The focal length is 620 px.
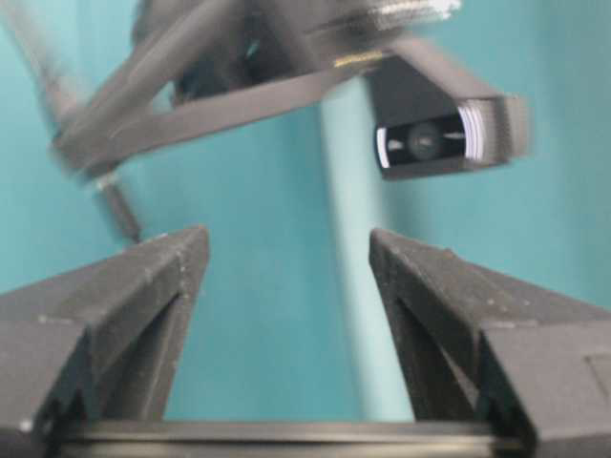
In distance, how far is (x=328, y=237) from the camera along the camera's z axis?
0.50 m

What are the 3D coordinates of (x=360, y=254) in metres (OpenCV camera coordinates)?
(0.050, 0.014, 0.528)

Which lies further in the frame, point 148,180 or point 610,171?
point 610,171

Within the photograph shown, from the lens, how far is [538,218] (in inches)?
21.02

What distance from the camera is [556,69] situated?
21.04 inches

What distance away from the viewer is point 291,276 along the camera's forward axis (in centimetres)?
45.8

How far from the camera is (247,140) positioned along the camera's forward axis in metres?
0.43

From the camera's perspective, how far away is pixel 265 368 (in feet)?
1.41

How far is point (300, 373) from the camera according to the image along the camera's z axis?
460 millimetres

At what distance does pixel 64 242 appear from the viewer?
1.031ft

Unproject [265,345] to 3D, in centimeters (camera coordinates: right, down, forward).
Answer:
(-2.5, 7.5, 43.1)

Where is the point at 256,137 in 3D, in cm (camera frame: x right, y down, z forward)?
(-3.2, -7.0, 43.5)

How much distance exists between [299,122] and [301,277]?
11.8 centimetres

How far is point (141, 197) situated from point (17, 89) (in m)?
0.09

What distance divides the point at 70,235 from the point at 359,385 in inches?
11.57

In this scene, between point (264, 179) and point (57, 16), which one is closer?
point (57, 16)

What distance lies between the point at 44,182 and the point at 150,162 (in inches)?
2.68

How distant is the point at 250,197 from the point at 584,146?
0.994ft

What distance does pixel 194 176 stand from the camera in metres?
0.39

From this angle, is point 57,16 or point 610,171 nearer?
point 57,16

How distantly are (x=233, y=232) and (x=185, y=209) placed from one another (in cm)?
4.4
